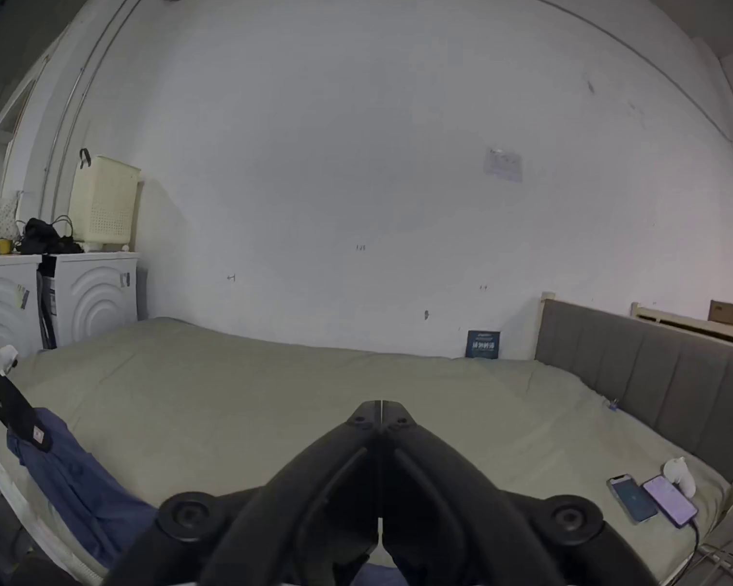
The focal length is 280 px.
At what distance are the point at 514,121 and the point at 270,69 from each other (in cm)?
138.5

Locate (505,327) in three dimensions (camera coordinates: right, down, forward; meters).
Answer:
(0.688, 0.176, 1.243)

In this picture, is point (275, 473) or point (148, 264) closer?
point (275, 473)

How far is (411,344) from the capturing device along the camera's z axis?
4.147 ft

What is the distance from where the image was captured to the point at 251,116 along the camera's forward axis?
1191 millimetres

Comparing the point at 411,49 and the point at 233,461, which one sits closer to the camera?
the point at 233,461

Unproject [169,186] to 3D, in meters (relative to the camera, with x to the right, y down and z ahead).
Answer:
(-1.141, -0.595, 1.246)

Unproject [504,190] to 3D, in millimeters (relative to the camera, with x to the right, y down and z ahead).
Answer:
(674, -504, 1180)

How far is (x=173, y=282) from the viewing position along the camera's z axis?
1296 mm

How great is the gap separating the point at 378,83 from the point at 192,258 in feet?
4.37

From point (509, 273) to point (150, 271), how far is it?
197.2 cm

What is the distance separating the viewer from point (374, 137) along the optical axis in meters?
1.18

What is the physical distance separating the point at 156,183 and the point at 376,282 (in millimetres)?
1436

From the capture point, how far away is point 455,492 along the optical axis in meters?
0.05

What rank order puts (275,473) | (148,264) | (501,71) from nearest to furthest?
(275,473) < (501,71) < (148,264)

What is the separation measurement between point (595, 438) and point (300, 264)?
1.28 m

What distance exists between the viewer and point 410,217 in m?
1.22

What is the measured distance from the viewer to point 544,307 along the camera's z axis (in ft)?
3.76

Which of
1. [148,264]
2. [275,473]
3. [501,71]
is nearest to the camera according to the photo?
[275,473]

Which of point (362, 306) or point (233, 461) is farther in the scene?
point (362, 306)

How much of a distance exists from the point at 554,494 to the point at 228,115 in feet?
6.41

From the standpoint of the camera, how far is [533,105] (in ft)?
3.64

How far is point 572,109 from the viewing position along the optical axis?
1.09 meters
